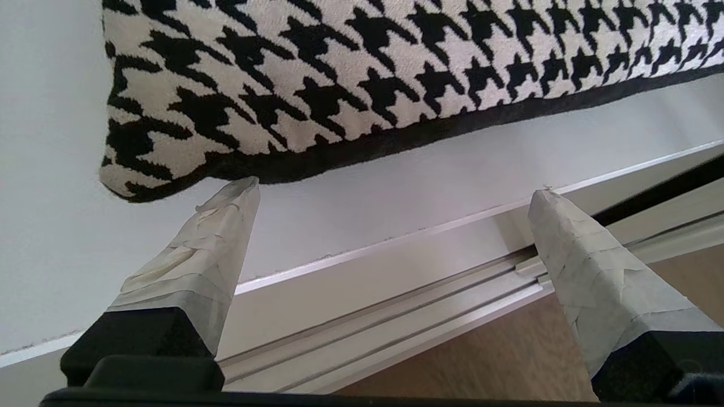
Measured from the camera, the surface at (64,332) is 14.8 cm away.
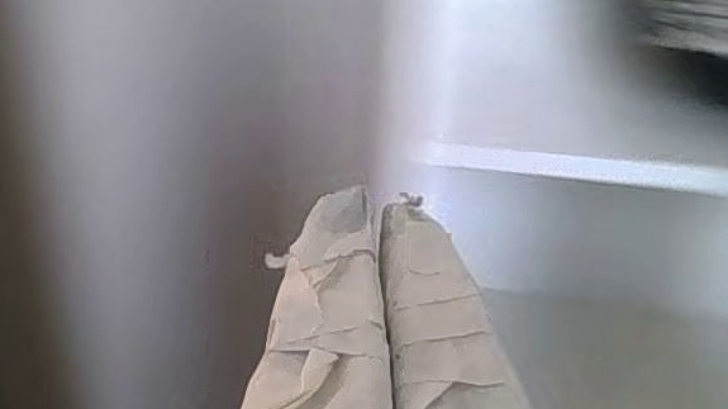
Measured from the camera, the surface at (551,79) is 65.7 cm away.
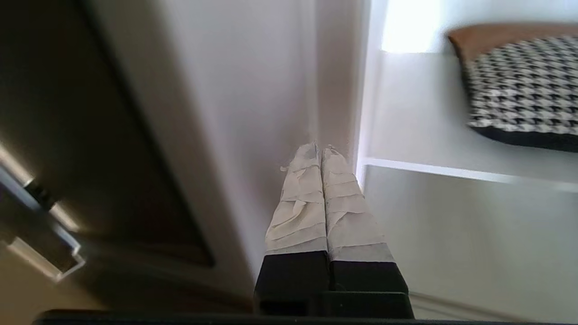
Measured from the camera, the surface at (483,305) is 70.8 cm away.
